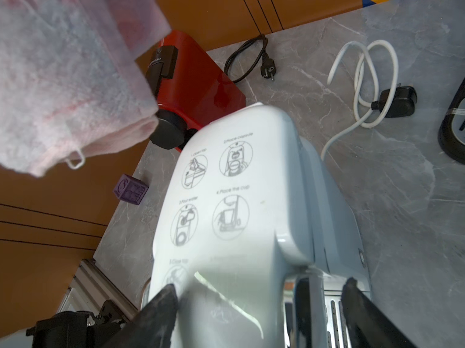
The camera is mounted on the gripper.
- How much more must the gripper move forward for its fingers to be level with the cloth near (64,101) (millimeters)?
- About 33 millimeters, forward only.
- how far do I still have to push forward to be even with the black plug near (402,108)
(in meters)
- 0.257 meters along the approach axis.
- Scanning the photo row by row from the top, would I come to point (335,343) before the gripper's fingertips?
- No.
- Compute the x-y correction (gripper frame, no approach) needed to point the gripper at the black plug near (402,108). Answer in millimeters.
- Go 209 millimeters right and 38 millimeters up.
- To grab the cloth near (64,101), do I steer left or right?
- That's left.
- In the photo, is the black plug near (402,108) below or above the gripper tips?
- The black plug near (402,108) appears above the gripper tips in the photo.
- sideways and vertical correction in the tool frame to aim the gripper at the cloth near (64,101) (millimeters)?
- It's 88 millimeters left and 76 millimeters up.
